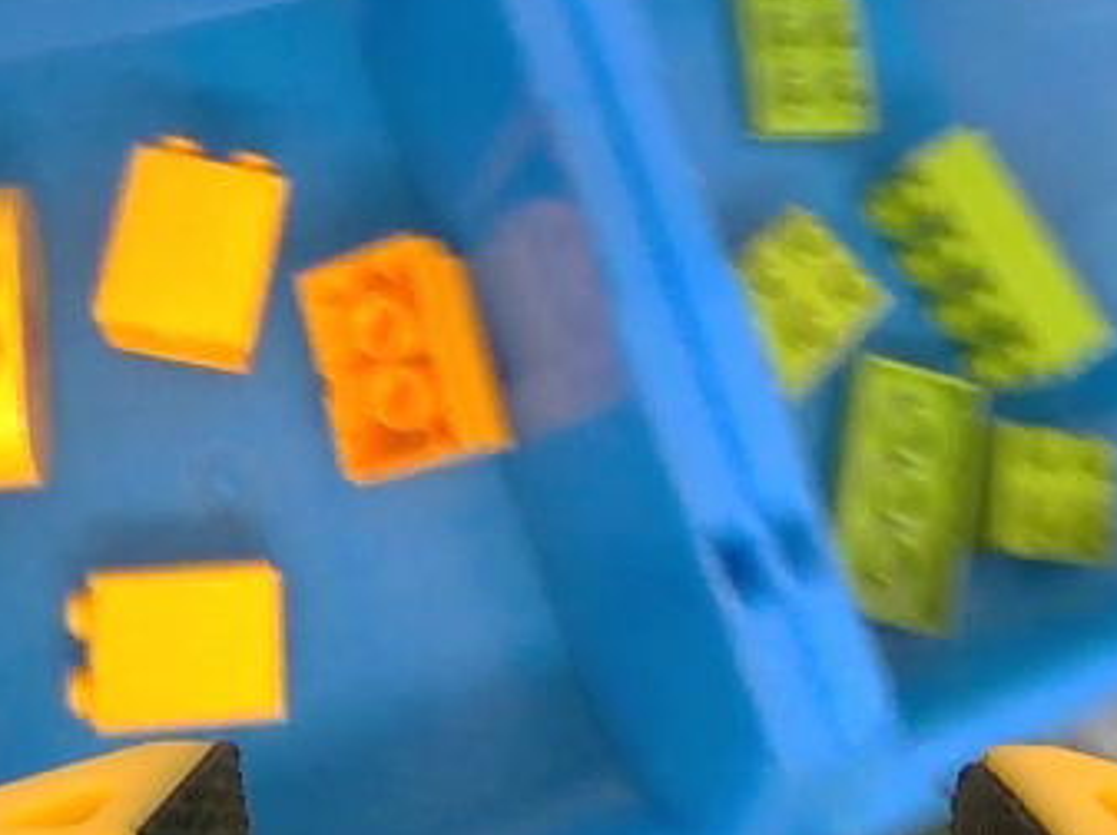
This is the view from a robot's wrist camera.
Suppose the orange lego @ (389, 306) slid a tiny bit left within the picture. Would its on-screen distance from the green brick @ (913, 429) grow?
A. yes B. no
A
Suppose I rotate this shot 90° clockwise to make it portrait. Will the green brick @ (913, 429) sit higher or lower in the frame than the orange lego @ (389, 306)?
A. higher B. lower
B
